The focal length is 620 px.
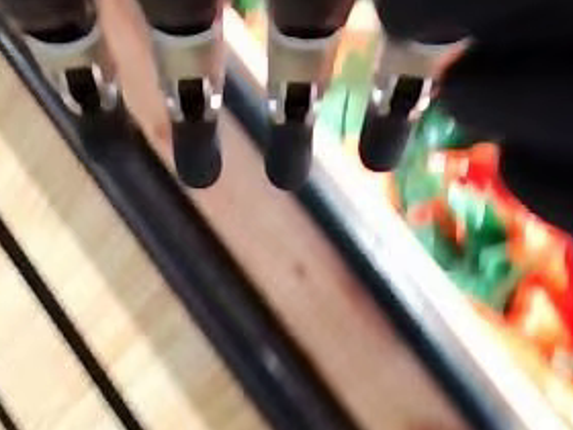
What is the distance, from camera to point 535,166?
0.065 meters

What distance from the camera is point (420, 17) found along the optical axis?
66 mm

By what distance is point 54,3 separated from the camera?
0.092 m

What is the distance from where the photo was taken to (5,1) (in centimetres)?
9.3

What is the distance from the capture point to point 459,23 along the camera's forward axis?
6.1 centimetres

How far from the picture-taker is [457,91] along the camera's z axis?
65 millimetres
